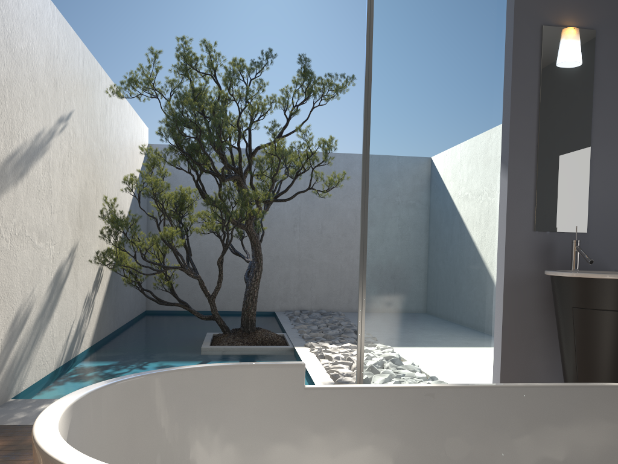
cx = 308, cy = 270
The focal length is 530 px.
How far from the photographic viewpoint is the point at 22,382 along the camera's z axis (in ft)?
12.6

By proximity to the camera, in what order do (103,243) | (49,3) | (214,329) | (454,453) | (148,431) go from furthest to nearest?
(214,329) > (103,243) > (49,3) > (454,453) > (148,431)

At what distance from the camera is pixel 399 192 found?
132 inches

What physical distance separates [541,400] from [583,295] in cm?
134

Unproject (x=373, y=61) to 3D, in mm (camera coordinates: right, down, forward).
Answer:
(397, -1293, 3299)

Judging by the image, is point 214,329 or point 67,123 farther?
point 214,329

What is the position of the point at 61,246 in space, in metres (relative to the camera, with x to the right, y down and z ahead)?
(-2.14, -0.21, 4.61)

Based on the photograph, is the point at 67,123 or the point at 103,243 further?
the point at 103,243

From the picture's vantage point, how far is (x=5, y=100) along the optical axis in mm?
3476

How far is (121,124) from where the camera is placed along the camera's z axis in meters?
6.79

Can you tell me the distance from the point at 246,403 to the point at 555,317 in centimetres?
253

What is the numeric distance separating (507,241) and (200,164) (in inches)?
126

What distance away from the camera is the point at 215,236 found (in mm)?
8992

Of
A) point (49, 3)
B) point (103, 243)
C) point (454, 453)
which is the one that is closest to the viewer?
point (454, 453)

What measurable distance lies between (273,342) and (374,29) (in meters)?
3.67

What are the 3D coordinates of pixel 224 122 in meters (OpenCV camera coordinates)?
(-0.82, -1.45, 5.22)

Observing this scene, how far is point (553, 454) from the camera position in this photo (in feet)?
5.62

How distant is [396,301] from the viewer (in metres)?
3.38

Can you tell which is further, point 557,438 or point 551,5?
point 551,5

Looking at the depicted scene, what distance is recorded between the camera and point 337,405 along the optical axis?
5.34ft

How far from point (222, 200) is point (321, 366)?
2.07 meters

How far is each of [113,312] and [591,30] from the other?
5.64 meters

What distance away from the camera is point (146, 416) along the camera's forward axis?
143 centimetres
